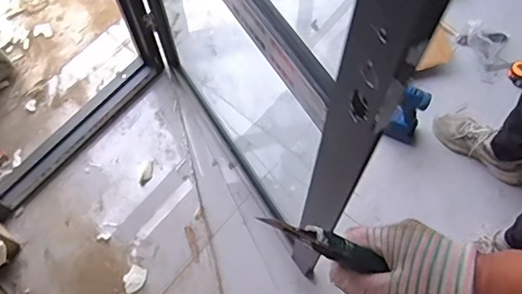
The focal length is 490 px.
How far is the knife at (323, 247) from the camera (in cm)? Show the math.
Edge pixels: (259, 216), (383, 272)
True span across the line of sight: about 11.5 cm
Span in the image = sqrt((383 - 259)^2 + (272 - 216)^2) = 136 px
Depth = focal length * true span / span in the image = 490 * 11.5 / 136 = 41.4 cm
